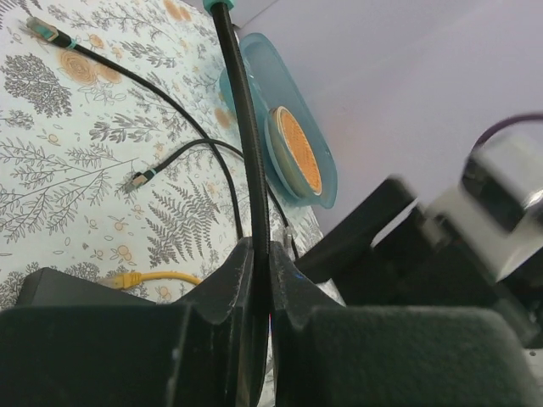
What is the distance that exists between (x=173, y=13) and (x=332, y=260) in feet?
1.766

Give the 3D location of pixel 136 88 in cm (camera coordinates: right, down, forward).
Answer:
(-16.1, -14.8, 41.4)

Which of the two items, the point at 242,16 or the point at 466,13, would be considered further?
the point at 242,16

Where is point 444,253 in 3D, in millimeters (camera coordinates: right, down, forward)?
(109, 28, 201)

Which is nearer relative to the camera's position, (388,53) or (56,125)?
(56,125)

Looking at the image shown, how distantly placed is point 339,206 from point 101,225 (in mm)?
632

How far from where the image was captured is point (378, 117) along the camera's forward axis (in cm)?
76.2

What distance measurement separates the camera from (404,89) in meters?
0.730

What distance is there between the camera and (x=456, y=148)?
0.713 meters

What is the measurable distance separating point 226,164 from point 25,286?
0.345 metres

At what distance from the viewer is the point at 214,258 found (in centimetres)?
42.6

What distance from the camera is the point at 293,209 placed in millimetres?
707

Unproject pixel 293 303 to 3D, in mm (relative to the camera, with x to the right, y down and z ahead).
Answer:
(7, 23, 78)

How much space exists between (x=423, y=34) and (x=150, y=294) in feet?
2.408

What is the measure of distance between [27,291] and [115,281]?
0.226ft

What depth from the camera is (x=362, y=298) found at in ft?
0.787

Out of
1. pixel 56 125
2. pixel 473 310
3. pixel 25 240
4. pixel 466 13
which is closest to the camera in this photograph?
pixel 473 310

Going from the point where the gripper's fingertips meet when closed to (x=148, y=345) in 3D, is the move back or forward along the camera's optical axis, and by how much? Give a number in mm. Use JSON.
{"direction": "back", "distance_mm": 117}

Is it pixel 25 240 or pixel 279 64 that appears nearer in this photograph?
pixel 25 240

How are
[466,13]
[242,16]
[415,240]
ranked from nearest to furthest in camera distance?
[415,240] → [466,13] → [242,16]

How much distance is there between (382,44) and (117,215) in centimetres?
67.9

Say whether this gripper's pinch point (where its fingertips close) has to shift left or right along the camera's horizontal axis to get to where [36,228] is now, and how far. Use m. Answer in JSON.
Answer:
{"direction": "left", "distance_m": 0.176}

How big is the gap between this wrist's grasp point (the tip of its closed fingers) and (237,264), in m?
0.041

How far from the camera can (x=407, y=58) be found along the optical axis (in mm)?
715

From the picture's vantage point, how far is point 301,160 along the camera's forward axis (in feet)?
2.433

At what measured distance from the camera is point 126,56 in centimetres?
41.9

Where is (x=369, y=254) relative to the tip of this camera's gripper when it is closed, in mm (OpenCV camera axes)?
(77, 17, 92)
